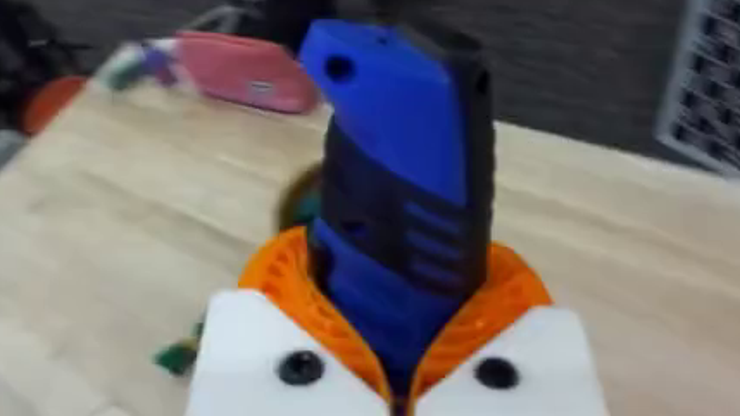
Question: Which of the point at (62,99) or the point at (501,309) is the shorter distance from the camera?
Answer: The point at (501,309)

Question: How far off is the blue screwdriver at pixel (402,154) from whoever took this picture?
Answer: 16.0 centimeters

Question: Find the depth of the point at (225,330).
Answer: 15.2 centimeters

